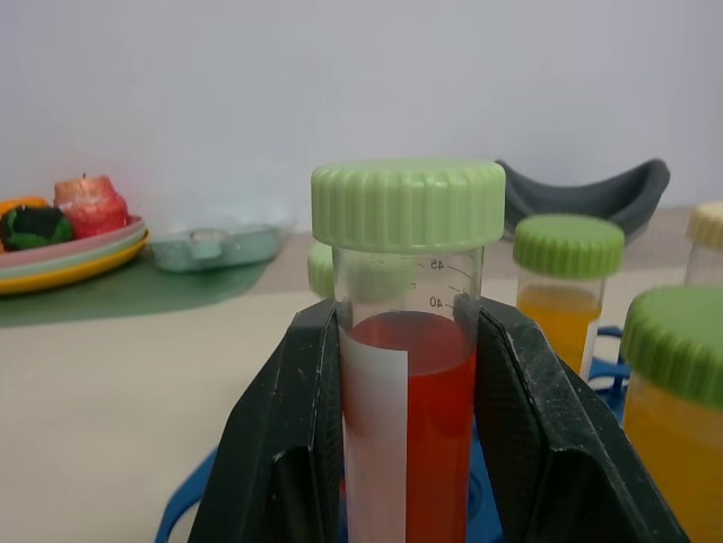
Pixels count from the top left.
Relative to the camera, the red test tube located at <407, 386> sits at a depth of 81 mm.
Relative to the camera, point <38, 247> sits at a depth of 449 mm.
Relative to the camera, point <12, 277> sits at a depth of 412 mm.
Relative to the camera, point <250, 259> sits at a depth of 482 mm.
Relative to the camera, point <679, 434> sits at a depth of 91 mm.
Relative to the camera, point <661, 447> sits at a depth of 94 mm.
